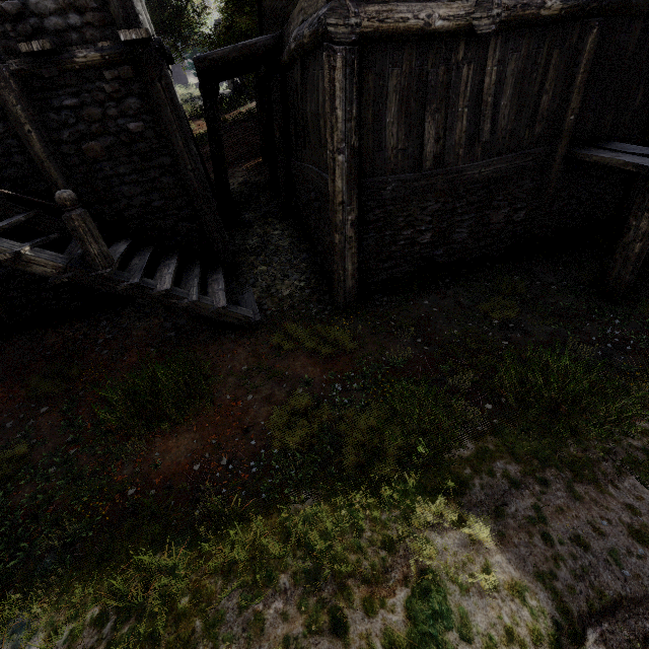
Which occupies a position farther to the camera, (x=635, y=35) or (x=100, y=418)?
(x=635, y=35)

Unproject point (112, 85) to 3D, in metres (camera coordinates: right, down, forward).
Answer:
(-4.02, -4.52, 6.14)

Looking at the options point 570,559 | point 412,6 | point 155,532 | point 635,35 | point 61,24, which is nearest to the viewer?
point 570,559

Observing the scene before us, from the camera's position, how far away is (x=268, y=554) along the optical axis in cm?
363

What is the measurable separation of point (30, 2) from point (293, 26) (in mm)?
4608

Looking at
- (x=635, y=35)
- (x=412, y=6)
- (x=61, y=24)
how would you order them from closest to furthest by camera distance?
(x=412, y=6)
(x=61, y=24)
(x=635, y=35)

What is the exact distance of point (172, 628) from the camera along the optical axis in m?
3.18

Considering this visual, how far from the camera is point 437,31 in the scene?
5.36m

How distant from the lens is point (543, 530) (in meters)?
3.47

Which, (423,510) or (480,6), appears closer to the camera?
(423,510)

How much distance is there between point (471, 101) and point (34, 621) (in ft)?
31.6

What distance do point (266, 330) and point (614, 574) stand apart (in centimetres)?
613

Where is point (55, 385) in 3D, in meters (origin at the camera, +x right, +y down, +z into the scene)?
(-5.02, 1.14, 6.05)

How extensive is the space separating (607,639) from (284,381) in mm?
4770

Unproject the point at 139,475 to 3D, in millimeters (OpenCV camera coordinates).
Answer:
(-2696, 2193, 4727)

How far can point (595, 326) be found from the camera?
6086mm

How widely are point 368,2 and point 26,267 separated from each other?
6.92m

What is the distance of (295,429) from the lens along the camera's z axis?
4.84 metres

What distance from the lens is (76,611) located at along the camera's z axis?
134 inches

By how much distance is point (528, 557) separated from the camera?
3.31 metres

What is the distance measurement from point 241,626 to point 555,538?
3295 mm

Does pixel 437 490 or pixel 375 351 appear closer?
pixel 437 490

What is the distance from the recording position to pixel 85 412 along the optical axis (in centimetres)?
587
